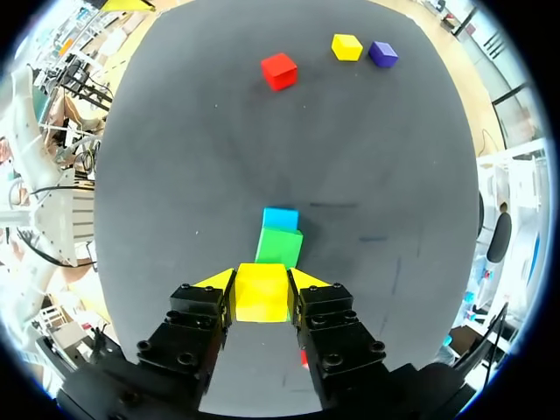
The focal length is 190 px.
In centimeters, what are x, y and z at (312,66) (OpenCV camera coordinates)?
(5.7, -17.8, 18.5)

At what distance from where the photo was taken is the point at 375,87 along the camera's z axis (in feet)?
0.581

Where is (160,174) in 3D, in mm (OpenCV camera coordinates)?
(-132, -36, 198)

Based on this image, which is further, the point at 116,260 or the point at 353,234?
the point at 116,260

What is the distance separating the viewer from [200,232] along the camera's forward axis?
0.631 feet

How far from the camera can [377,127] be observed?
17.8 centimetres

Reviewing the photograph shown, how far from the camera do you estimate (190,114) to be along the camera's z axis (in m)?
0.196

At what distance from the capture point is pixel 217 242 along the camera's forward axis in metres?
0.191

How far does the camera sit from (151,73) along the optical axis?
0.205m

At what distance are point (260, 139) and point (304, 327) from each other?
17.6cm

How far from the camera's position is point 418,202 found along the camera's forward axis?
0.563 ft

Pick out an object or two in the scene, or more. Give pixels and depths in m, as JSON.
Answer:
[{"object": "green cube", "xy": [280, 246], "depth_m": 0.127}, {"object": "blue cube", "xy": [280, 218], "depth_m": 0.155}]

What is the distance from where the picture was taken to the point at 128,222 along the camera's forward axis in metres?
0.202

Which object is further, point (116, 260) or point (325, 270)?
point (116, 260)

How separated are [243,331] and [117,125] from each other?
360 mm

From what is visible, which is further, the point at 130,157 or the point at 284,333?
the point at 130,157

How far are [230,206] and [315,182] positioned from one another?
9.1 centimetres

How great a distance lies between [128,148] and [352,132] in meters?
0.299
